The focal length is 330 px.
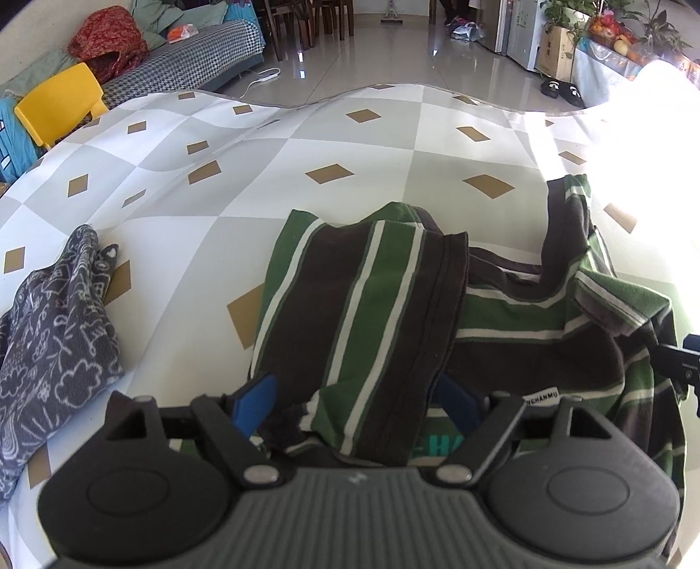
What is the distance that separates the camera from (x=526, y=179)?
1.046 ft

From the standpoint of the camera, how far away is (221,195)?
0.323m

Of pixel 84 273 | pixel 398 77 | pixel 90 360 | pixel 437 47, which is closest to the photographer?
pixel 90 360

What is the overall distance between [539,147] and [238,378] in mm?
537

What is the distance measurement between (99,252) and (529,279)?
1.315 ft

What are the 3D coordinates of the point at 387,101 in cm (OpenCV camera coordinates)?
(5.2, -34.9, 49.2)

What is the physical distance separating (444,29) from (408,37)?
104.7 centimetres

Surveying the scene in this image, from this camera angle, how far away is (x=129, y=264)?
26.8 centimetres

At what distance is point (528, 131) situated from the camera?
1.584 ft

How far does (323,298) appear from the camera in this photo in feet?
0.709

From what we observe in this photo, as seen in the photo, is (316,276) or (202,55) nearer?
(316,276)

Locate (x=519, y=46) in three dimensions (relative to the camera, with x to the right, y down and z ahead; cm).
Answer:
(119.3, -187.1, 161.2)

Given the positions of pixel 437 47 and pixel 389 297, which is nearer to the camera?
pixel 389 297

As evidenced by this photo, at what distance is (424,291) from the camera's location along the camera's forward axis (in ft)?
0.688

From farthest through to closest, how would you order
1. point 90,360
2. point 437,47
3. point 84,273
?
point 437,47 > point 84,273 > point 90,360

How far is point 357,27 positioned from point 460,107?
3.392 m

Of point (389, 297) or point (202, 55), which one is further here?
point (202, 55)

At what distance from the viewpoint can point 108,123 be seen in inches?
19.73

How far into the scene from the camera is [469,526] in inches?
1.73

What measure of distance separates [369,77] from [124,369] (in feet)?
5.664

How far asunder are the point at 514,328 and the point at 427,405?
0.078 meters

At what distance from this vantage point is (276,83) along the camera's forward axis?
139.7cm

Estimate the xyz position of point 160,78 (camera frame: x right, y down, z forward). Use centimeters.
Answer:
(-73.4, -83.4, 83.4)
